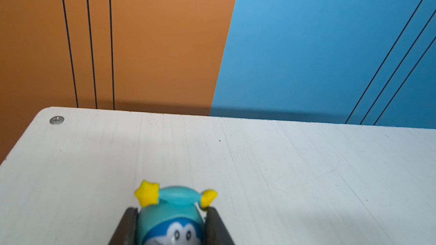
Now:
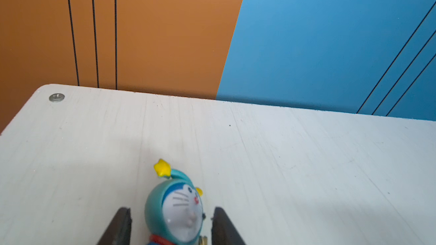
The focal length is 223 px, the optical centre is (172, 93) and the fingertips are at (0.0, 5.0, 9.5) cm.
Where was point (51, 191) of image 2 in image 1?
[54, 211]
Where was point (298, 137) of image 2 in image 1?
[284, 149]
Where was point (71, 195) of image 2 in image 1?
[72, 214]
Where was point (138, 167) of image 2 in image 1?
[134, 184]
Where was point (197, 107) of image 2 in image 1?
[189, 124]
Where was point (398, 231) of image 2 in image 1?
[374, 236]
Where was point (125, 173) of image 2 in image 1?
[122, 190]
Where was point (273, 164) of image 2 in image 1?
[260, 177]
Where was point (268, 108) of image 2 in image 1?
[256, 122]
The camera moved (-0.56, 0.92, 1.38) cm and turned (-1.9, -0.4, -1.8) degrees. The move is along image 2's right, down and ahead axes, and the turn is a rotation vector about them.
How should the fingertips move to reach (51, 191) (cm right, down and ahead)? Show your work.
Match in image 1: (54, 211)
Lens distortion: small
Corrected for the turn = (54, 211) rotated by (1.9, 0.4, 1.8) degrees = (54, 198)
Shift in y = 198 - 191 = 7 px, too small to triangulate
Depth: about 12.5 cm
Right of the camera: about -6.7 cm
Down from the camera: about 5.2 cm
Offset = (right, down, depth) - fingertips = (-6.7, 5.2, 12.5) - (0.0, 5.0, 9.5) = (-6.7, 0.2, 3.0) cm
Between the fingers? no
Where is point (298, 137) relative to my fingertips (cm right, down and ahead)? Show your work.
Match in image 1: (284, 149)
Lens distortion: small
Corrected for the turn = (284, 149) rotated by (1.9, 0.4, 1.8) degrees = (283, 145)
Shift in x = 283 - 298 = -15 px
Pixels from centre = 283 - 172 = 111 px
Depth = (focal length * move right - pixels from centre * move ahead) / shift = (223 * (-0.56) - 111 * 1.38) / (-15) = (-124.88 - 153.18) / (-15) = -278.06 / (-15) = 18.5 cm
Right of the camera: about 10.5 cm
Down from the camera: about 3.4 cm
Offset = (right, down, depth) - fingertips = (10.5, 3.4, 18.5) - (0.0, 5.0, 9.5) = (10.5, -1.6, 9.0) cm
Between the fingers? no
